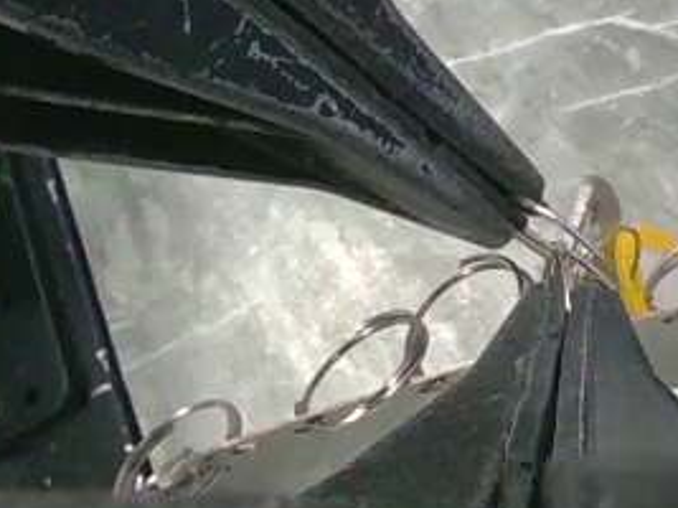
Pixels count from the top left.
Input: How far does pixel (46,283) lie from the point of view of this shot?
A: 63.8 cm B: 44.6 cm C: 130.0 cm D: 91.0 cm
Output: B
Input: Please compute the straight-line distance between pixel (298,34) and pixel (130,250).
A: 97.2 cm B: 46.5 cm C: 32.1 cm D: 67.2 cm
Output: C
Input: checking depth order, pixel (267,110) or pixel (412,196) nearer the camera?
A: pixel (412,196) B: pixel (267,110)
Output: B
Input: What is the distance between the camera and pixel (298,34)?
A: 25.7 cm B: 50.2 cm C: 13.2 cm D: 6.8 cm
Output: C
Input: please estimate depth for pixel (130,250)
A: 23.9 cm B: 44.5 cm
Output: B
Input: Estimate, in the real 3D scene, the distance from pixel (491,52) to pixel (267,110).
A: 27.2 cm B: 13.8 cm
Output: A
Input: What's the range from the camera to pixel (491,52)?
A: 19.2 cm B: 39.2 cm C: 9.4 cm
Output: B
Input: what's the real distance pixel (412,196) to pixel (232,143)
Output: 3.0 cm
